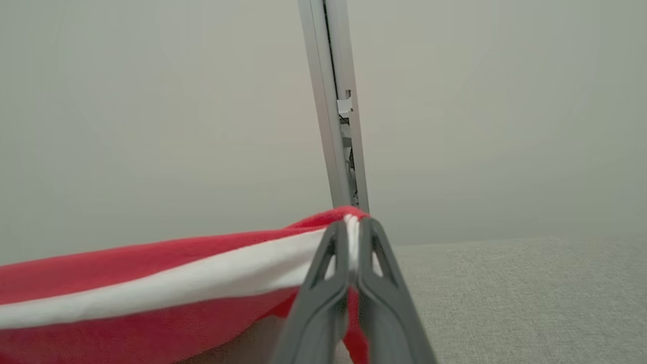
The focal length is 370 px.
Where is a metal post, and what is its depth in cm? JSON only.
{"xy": [328, 72], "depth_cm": 60.2}
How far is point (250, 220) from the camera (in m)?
0.712
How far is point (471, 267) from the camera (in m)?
0.343
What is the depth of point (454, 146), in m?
0.627
